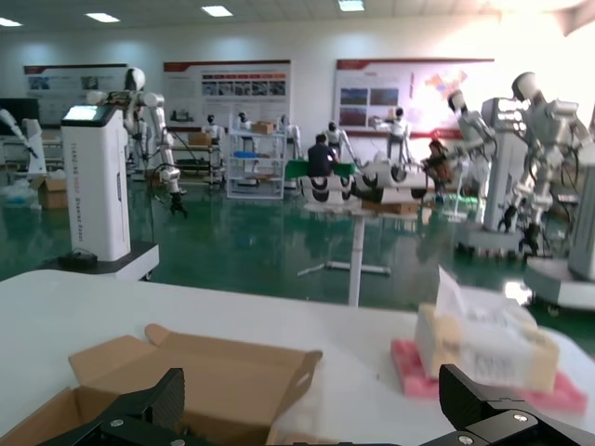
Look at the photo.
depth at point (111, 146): 210 cm
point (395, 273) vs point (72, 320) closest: point (72, 320)
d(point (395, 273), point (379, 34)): 477 cm
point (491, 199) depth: 297 cm
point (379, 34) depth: 598 cm
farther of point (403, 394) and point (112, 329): point (112, 329)
